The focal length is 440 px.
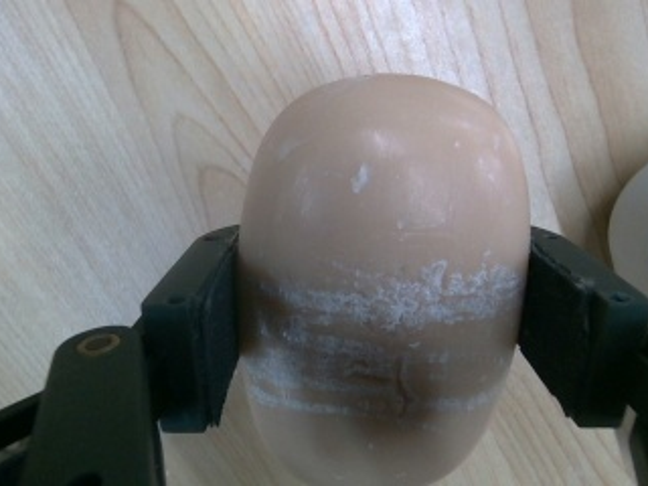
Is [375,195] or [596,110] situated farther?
[596,110]

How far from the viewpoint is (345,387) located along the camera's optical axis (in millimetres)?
78

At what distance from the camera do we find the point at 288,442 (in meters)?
0.086

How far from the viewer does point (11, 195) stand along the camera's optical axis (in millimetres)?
129

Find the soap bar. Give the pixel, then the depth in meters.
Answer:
[383, 274], 0.070 meters

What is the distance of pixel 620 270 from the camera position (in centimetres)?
12.4

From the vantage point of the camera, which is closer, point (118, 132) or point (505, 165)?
point (505, 165)

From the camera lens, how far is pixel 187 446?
15.5 cm

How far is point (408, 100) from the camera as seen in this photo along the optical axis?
71 mm

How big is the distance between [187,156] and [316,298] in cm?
7.3

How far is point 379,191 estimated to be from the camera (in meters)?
0.068

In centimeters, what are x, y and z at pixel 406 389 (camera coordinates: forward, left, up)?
(7.6, -1.4, -2.6)

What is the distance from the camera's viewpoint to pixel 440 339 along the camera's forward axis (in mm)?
74

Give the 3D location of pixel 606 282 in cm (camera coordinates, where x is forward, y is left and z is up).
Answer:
(7.0, -4.7, -0.7)

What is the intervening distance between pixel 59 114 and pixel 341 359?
103 mm

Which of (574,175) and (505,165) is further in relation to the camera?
(574,175)

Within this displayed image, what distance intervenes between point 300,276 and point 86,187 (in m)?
0.087

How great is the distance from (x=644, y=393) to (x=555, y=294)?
0.020 meters
